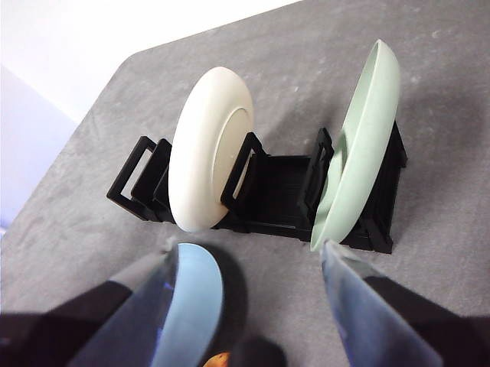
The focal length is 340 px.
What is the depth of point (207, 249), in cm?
47.7
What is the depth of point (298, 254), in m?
0.403
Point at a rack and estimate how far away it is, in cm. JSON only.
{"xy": [276, 195], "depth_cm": 46.2}
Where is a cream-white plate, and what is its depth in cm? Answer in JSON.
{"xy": [210, 157], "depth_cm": 34.9}
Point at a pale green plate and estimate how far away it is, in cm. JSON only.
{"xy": [360, 146], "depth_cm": 23.8}
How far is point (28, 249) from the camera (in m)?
0.707
